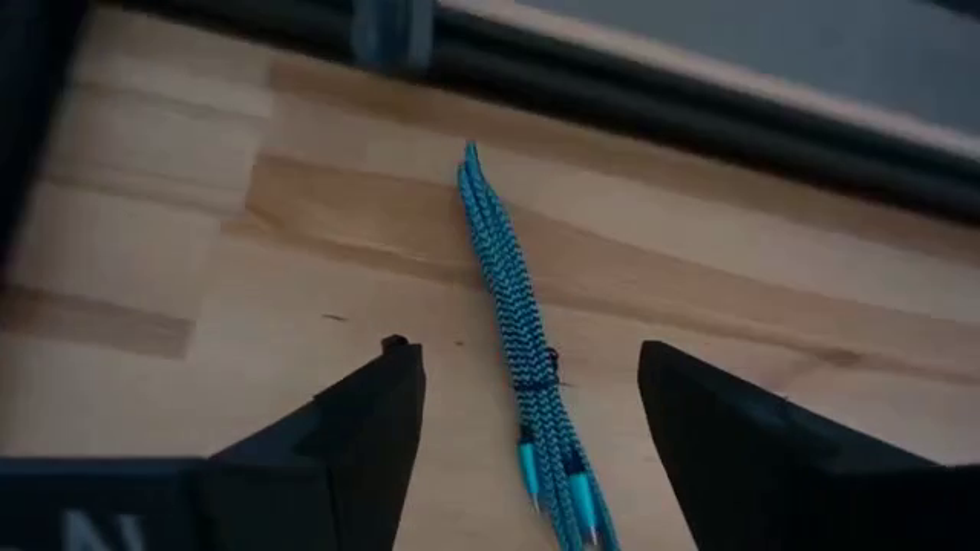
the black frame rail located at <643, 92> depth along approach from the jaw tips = 3.1 in
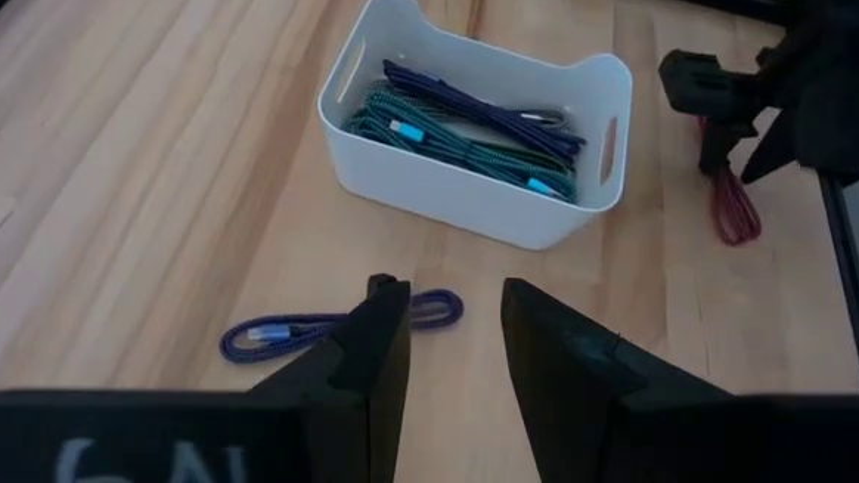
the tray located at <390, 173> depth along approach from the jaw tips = 7.9 in
